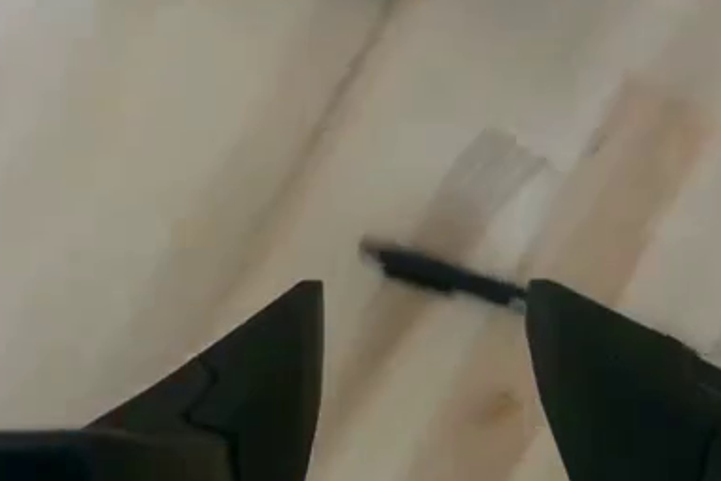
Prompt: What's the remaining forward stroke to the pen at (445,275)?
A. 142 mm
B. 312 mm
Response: A

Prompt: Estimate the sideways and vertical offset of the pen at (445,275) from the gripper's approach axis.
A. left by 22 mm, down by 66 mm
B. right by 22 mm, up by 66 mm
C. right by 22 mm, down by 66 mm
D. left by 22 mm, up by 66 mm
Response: C

